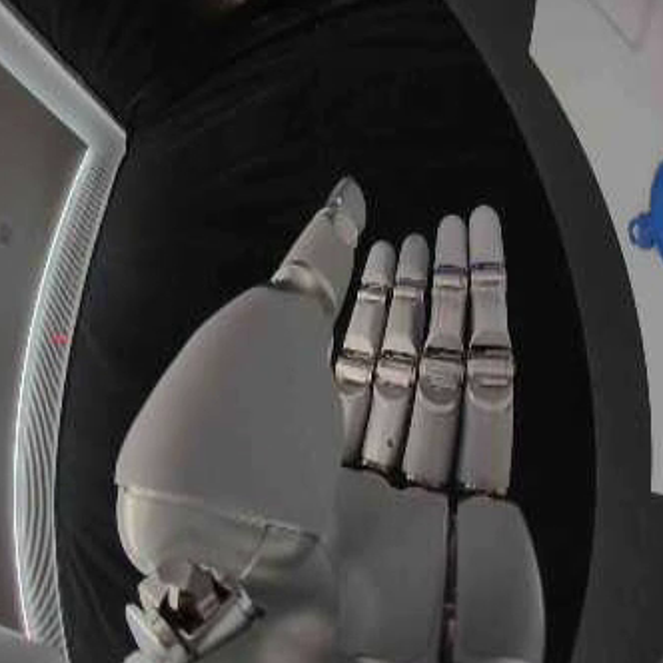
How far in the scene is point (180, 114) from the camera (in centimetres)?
108.8

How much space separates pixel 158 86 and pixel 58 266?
3.315ft

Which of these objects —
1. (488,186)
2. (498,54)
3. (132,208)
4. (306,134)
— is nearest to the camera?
(498,54)

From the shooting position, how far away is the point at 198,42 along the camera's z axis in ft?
3.122

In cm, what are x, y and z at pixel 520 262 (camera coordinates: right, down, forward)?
(44.1, -11.9, 54.0)

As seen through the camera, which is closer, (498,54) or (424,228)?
(498,54)

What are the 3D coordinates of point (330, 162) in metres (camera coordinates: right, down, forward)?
(0.003, -0.398, 0.736)

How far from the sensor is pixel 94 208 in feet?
3.684

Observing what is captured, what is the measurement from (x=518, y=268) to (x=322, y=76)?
2.727ft

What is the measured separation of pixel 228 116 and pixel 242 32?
44.6cm

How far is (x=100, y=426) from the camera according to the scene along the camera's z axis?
84.8 cm

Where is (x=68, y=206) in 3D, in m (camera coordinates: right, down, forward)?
(-1.450, -0.541, 0.980)

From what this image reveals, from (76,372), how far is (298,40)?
1676mm

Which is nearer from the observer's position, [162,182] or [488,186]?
[488,186]

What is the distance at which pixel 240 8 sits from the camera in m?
0.855

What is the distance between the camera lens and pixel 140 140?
1195mm

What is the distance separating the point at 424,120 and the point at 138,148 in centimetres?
153.5

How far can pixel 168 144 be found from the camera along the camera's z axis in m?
1.061

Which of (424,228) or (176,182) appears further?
(176,182)

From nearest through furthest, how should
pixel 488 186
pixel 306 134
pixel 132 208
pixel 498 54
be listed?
pixel 498 54 < pixel 488 186 < pixel 306 134 < pixel 132 208

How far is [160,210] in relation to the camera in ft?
3.152

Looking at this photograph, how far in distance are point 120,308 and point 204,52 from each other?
112.9 centimetres

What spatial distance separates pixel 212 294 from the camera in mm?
778
